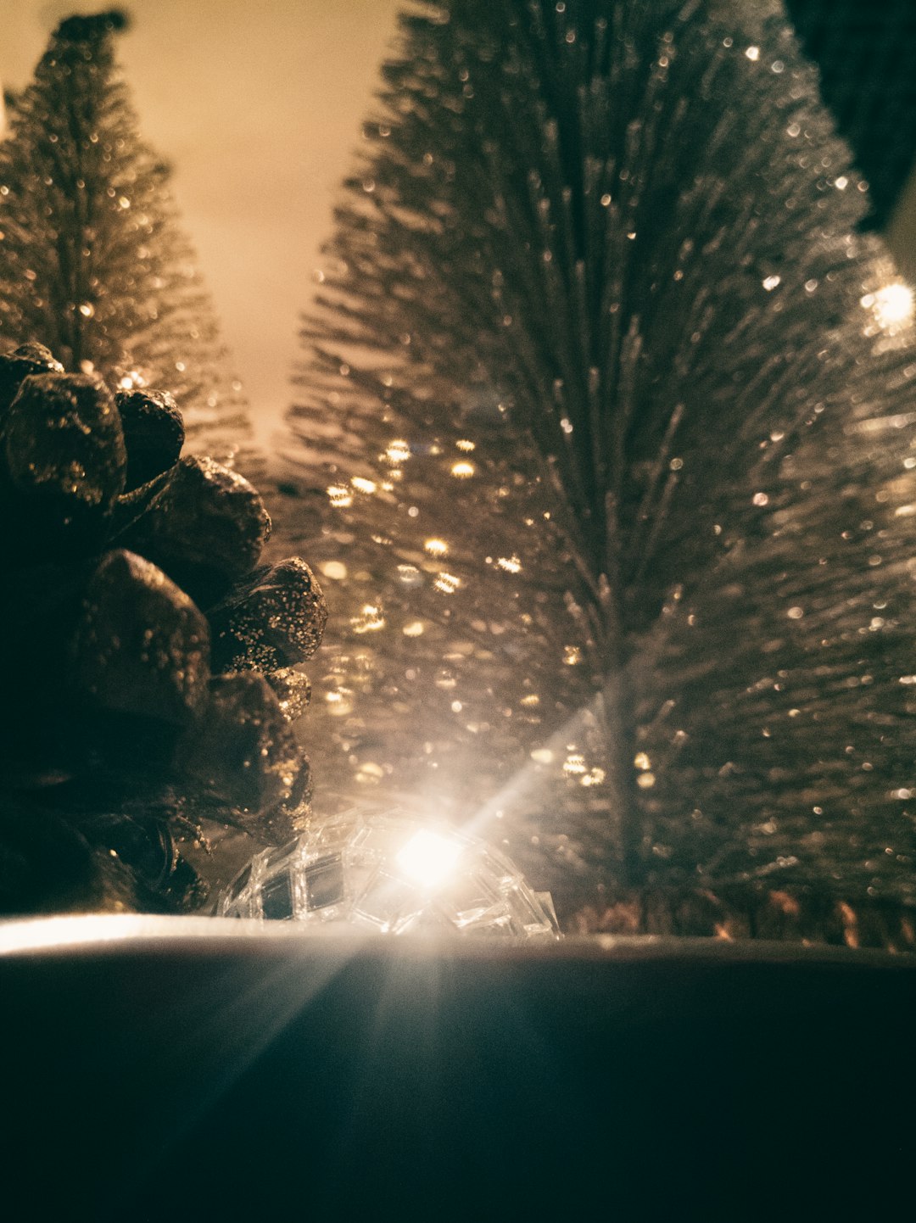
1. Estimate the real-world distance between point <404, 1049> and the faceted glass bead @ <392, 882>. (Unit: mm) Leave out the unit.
28
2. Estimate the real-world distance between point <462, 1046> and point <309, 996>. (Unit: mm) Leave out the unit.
7
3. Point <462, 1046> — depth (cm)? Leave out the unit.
3.8
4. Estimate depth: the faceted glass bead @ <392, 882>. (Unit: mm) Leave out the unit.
65
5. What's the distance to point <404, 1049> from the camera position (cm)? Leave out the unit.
3.7
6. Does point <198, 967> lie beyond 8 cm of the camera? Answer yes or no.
No
